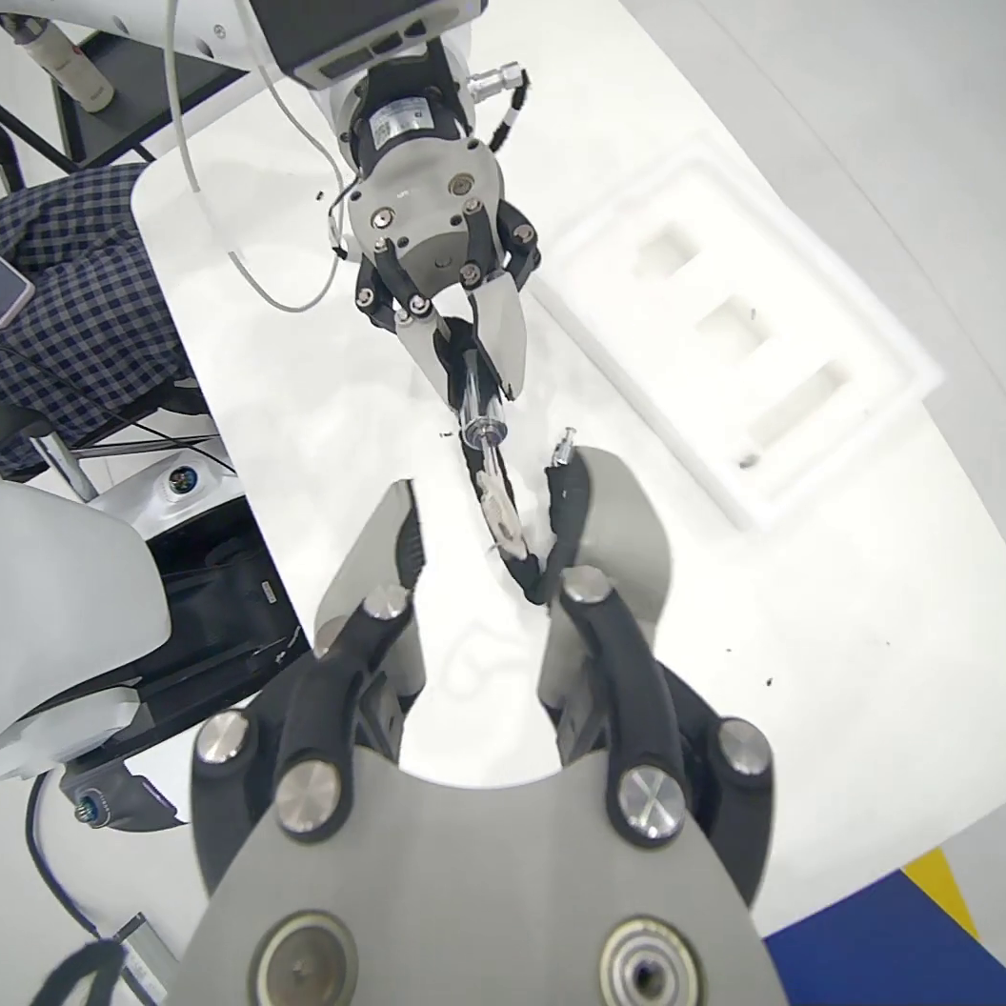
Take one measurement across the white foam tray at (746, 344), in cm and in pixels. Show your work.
Physical size ~ 32.5 cm
Opposite edges: (612, 190), (852, 463)
Size in the image = sqrt((852 - 612)**2 + (463 - 190)**2) = 363 px
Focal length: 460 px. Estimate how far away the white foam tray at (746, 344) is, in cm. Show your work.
Distance from the camera = focal length * physical size / size in the image = 460 * 32.5 / 363 = 41.2 cm
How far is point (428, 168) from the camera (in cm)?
20.7
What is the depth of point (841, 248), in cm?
102.3
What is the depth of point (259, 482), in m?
0.459
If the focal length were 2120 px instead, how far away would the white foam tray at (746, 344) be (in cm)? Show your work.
Distance from the camera = focal length * physical size / size in the image = 2120 * 32.5 / 363 = 189.8 cm
